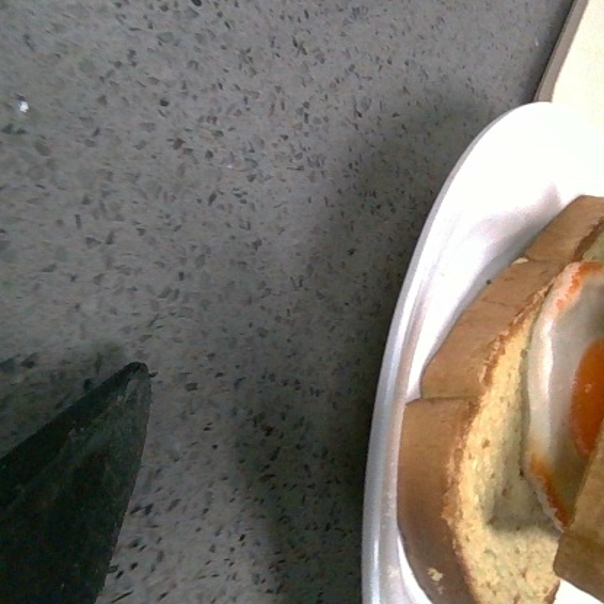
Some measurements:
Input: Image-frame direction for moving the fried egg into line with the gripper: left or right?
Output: left
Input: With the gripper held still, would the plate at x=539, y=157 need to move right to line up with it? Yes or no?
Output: no
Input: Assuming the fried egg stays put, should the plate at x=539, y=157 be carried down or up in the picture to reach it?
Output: down
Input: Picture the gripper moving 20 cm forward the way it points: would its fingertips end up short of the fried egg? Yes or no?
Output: no
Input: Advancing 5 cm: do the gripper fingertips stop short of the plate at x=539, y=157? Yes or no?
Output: yes
